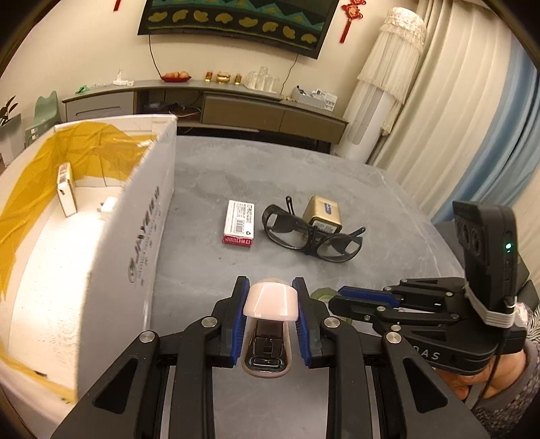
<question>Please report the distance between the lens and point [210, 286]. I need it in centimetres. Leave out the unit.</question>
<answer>21.1</answer>
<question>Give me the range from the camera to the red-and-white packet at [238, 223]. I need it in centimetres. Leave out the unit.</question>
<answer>26.6</answer>
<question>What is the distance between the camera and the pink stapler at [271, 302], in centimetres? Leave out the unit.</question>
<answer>8.6</answer>
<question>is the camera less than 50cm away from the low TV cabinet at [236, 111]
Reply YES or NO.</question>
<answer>NO</answer>
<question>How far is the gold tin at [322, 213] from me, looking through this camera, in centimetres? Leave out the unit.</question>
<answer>27.6</answer>
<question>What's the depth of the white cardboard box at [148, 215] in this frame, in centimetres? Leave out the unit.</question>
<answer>16.0</answer>
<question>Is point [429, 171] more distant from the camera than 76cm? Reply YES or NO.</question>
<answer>YES</answer>
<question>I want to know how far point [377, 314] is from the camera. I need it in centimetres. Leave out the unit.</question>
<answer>12.9</answer>
